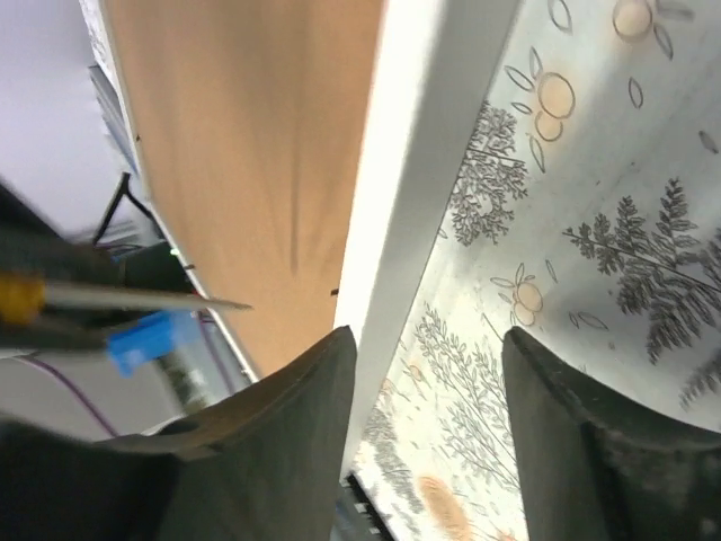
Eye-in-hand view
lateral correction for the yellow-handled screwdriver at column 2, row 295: Left by 110 millimeters
